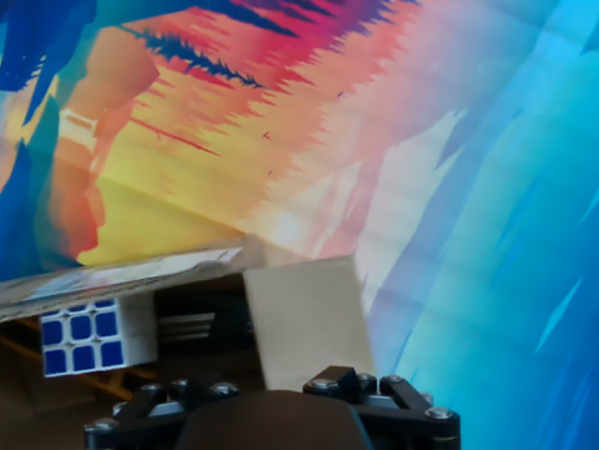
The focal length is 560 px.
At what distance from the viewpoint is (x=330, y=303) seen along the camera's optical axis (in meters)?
0.290

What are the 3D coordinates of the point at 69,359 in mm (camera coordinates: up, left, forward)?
(-85, 146, 352)

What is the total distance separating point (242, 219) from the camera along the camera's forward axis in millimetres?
424

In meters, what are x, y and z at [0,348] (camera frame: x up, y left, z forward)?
(-0.092, 0.223, 0.412)

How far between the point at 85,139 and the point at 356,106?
7.96 inches

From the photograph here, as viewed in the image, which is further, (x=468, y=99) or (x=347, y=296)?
(x=468, y=99)

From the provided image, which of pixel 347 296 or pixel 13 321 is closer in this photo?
pixel 347 296

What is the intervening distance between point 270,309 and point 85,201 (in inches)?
8.12

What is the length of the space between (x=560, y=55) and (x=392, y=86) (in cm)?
11.9

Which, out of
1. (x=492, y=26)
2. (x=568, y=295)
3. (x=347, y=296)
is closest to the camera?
(x=347, y=296)

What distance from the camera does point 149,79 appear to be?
1.350 feet

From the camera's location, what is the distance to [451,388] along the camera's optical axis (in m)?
0.442

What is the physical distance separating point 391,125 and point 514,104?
0.088 m

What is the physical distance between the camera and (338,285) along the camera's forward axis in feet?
0.946

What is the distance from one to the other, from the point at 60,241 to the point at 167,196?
0.091 metres

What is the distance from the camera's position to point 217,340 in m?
0.413

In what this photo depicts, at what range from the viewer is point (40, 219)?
0.424m

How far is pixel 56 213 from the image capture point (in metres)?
0.423

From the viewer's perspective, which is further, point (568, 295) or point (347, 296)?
point (568, 295)

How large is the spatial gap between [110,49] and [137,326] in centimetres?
20.1

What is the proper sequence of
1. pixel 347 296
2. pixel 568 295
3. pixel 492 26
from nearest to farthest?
pixel 347 296 → pixel 492 26 → pixel 568 295

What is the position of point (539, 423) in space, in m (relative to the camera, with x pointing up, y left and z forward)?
(-0.154, -0.187, 0.446)

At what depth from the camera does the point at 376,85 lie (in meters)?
0.412
